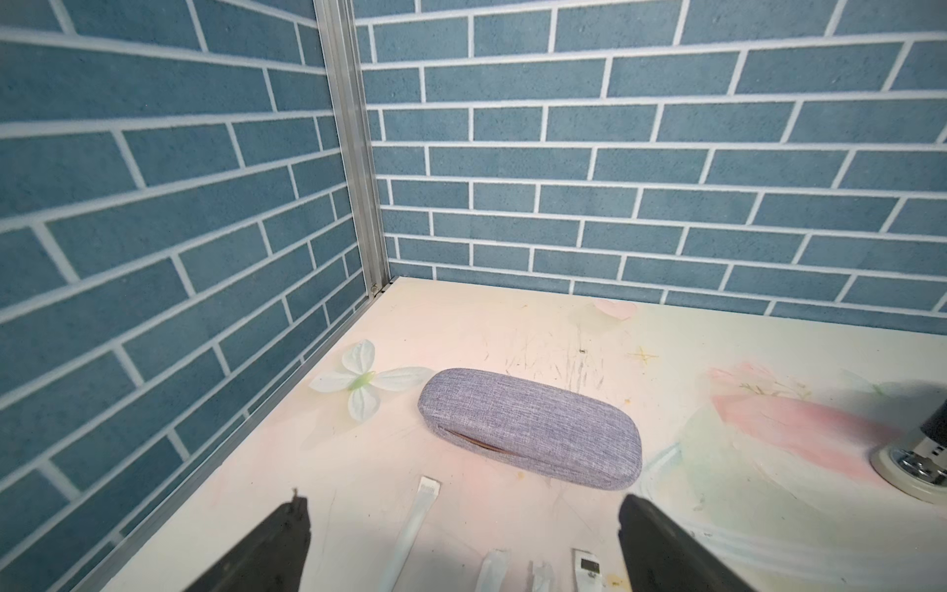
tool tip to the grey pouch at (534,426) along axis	11.0 cm
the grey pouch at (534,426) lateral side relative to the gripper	right
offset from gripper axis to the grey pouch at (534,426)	4.9 cm to the right, then 7.8 cm down
